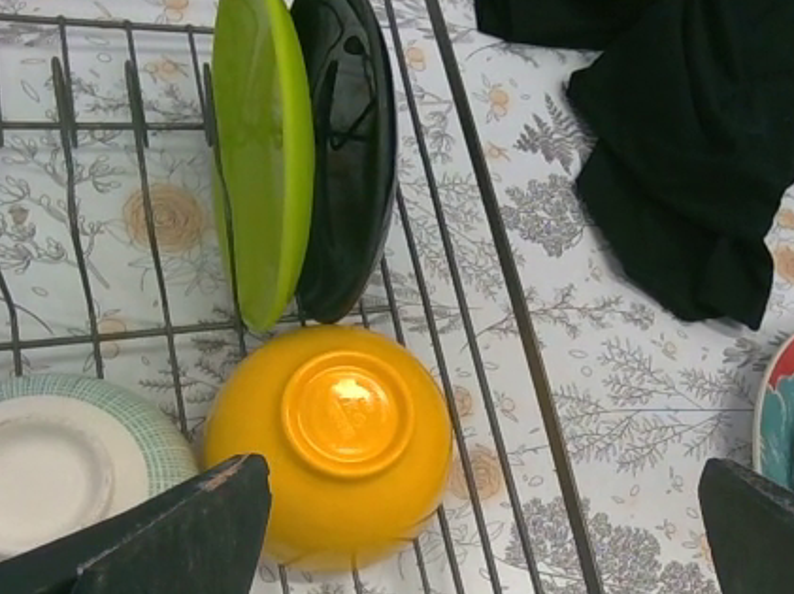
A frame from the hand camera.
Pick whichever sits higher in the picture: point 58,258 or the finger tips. Point 58,258
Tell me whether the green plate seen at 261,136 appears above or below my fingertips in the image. Above
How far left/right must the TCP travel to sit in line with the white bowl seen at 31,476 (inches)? Left: 6.0 inches
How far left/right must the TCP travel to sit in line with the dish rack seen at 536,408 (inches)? Right: 1.0 inches
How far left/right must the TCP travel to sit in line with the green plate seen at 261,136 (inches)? Left: 3.4 inches
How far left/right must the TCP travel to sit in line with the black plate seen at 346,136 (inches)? Left: 2.2 inches
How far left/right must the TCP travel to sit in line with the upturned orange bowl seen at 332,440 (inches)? Left: 2.3 inches
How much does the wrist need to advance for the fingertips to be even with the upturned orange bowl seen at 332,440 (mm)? About 82 millimetres
